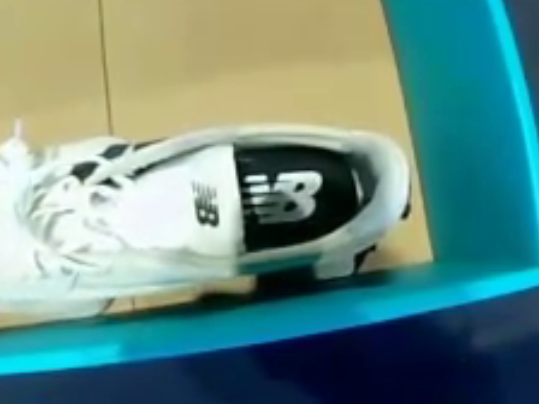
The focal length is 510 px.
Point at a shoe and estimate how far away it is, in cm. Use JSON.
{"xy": [75, 227], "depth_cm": 24.6}
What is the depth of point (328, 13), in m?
0.343
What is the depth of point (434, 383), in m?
0.346
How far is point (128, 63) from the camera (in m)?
0.336
